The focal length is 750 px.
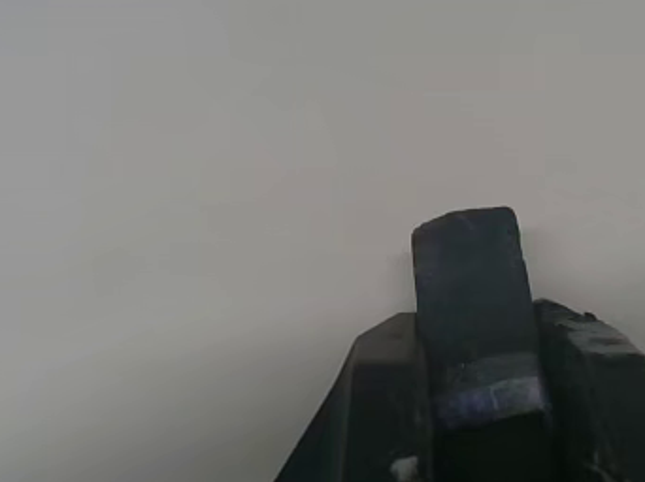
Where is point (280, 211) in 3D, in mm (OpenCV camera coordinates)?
(-6, -5, 123)

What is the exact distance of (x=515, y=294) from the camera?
0.09 metres

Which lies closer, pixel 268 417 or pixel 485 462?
pixel 485 462

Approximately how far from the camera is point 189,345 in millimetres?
112

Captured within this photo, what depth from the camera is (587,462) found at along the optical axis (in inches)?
2.52

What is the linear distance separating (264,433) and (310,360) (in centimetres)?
1.2

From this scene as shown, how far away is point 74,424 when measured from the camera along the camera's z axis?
4.25 inches

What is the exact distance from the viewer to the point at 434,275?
0.09 metres

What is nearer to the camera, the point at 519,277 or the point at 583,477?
the point at 583,477

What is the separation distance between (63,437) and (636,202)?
0.09 meters

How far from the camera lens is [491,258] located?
0.09 meters

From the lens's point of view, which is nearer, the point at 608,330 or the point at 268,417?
the point at 608,330

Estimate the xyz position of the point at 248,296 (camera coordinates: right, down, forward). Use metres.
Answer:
(-0.011, 0.009, 0.115)

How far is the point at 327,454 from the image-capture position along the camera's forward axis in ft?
0.23

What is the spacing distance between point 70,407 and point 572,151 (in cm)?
8.8

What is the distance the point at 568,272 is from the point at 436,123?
37 mm

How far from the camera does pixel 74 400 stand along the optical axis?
110mm

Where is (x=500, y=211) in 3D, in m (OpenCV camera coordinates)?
(0.023, -0.004, 0.095)

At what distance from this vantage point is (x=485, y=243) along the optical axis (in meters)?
0.09
